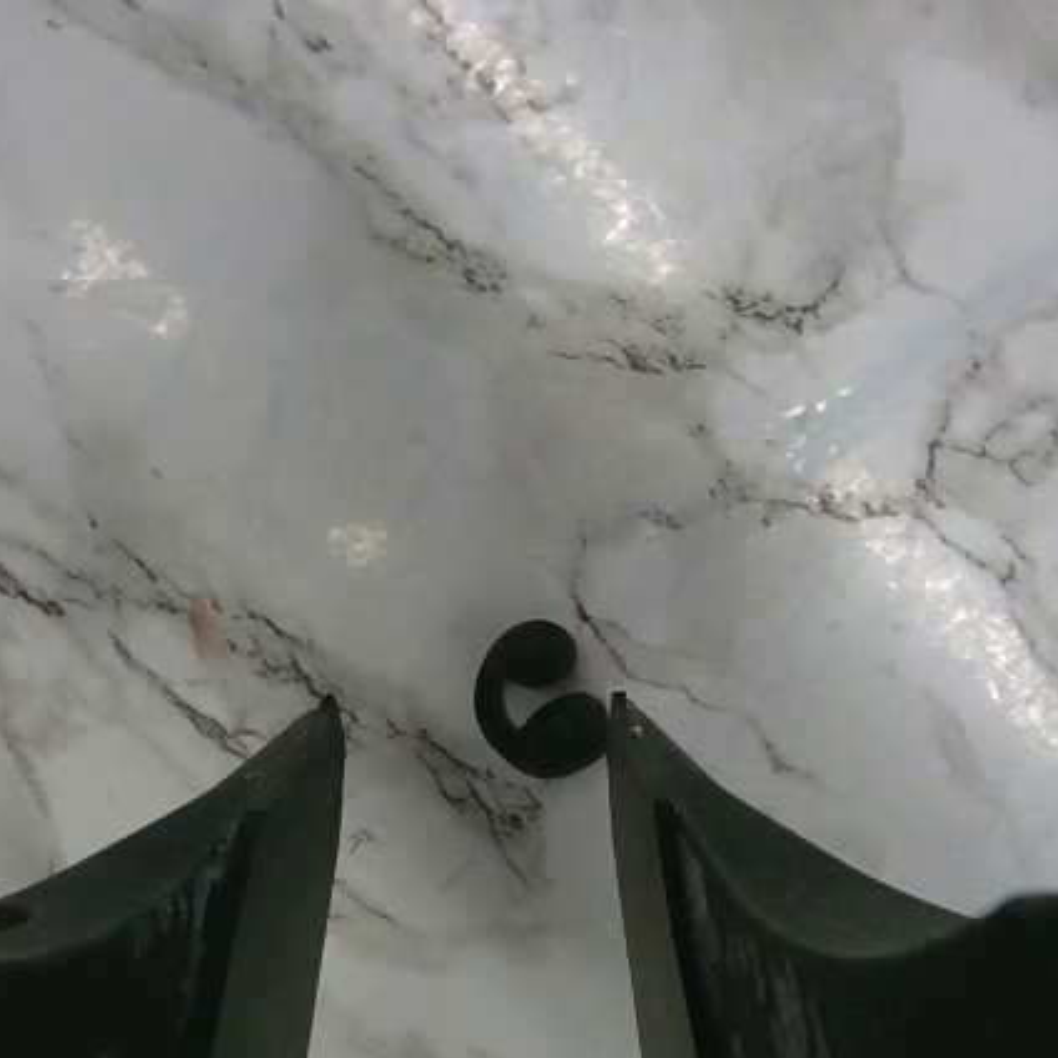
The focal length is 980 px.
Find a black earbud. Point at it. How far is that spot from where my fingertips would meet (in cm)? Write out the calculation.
Where the fingertips would meet: pixel (473, 734), depth ≈ 14.9 cm
Black earbud: pixel (532, 655), depth ≈ 17.5 cm
Ahead = object depth − fingertip depth = 17.5 − 14.9 = 2.6 cm
Right of the fingertips ≈ 1.0 cm
Down from the fingertips ≈ -1.1 cm
Distance = √(ahead² + right² + down²) = √(2.6² + 1.0² + (-1.1)²) = 3.0 cm
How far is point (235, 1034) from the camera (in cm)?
9.3
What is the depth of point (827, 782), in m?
0.174
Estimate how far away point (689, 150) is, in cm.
15.6
